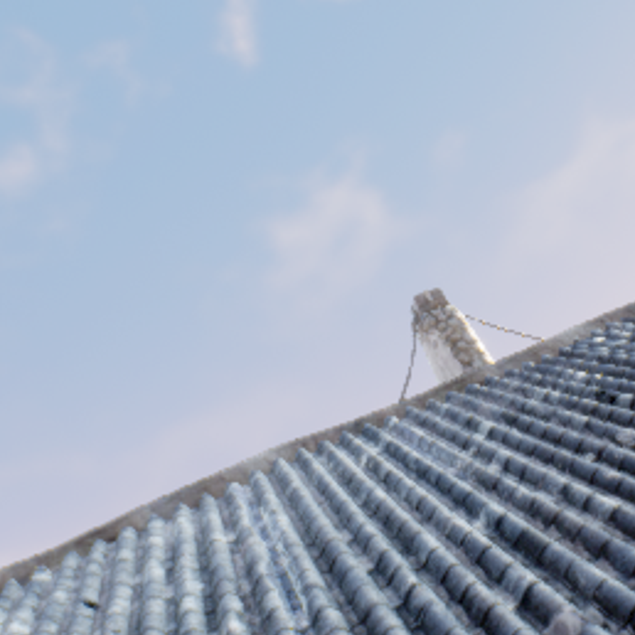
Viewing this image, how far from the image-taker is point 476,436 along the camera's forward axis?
5.45 m

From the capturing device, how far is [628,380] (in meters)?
5.54

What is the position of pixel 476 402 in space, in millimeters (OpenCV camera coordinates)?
(1280, 660, 6270)

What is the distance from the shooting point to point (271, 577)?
178 inches

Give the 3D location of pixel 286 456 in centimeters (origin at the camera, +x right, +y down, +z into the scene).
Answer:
(-16, 106, 676)

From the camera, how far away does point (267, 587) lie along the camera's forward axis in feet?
14.3

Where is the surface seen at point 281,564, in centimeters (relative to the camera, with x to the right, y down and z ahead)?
(-12, 130, 473)

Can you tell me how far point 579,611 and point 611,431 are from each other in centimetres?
178

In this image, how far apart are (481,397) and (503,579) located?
3157mm

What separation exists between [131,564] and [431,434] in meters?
2.10

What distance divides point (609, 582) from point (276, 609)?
165cm

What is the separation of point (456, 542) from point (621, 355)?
8.93 ft

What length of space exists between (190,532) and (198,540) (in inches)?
6.1

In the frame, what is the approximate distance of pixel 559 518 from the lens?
374 cm

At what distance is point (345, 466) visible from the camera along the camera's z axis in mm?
5839

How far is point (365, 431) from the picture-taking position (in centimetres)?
673

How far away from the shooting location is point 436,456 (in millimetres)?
5471

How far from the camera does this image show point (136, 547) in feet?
20.2
